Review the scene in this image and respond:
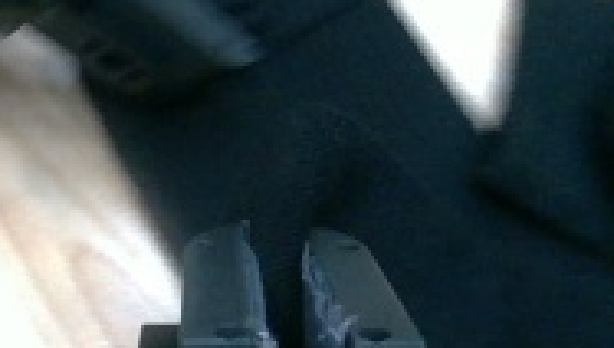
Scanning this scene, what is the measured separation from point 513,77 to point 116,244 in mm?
94

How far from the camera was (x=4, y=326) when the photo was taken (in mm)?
126

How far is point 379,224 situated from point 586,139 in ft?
0.167

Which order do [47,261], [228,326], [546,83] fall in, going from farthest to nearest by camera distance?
[546,83] > [47,261] > [228,326]

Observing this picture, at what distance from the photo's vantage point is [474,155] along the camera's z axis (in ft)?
0.512

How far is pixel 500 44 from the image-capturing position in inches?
7.22

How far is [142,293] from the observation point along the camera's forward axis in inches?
5.29

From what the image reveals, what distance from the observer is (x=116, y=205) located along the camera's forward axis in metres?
0.143

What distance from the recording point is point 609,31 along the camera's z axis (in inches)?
7.12

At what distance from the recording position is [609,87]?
170 mm

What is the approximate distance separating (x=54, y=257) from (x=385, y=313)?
0.079 metres

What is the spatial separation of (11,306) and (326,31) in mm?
90

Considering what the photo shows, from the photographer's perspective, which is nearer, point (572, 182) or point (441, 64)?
point (572, 182)

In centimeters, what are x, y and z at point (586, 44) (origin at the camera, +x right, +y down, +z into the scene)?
(6.2, -2.9, 17.7)

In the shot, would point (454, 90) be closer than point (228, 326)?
No

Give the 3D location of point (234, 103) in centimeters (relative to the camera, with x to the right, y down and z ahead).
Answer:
(-1.5, -1.4, 14.8)

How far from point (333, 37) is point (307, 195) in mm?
51

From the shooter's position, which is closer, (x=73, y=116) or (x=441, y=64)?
(x=73, y=116)

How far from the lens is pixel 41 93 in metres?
0.154

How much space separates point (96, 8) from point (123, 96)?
0.025 metres

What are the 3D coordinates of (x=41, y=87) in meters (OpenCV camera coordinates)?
(-0.059, -0.020, 0.155)

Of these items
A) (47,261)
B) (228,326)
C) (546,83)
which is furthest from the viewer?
(546,83)

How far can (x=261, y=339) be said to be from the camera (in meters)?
0.077
